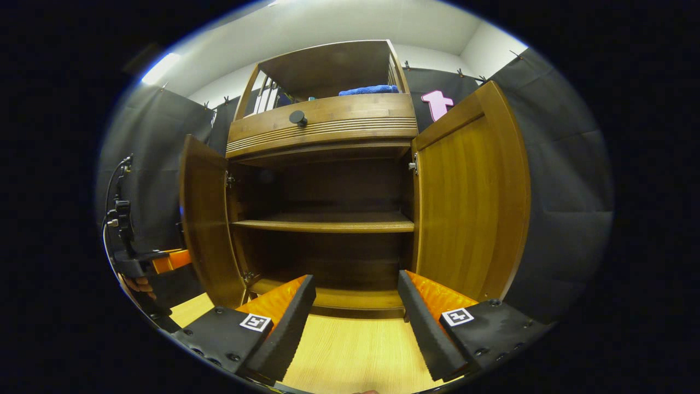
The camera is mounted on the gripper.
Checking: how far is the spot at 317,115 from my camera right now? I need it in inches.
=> Approximately 16.1 in.
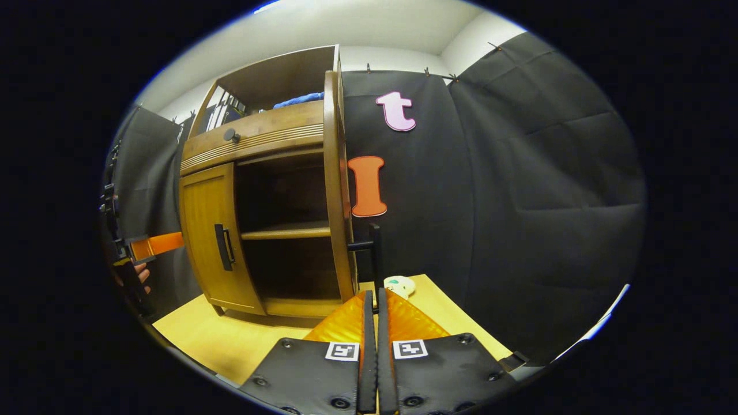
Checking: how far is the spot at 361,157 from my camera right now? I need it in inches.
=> Approximately 35.2 in.
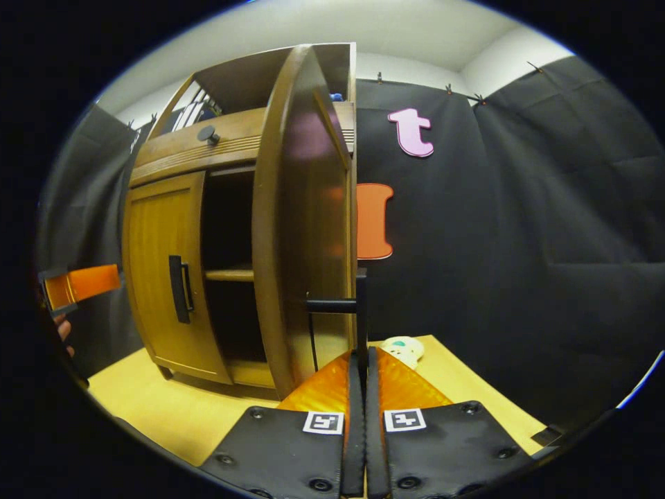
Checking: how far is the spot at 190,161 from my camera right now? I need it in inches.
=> Approximately 14.7 in.
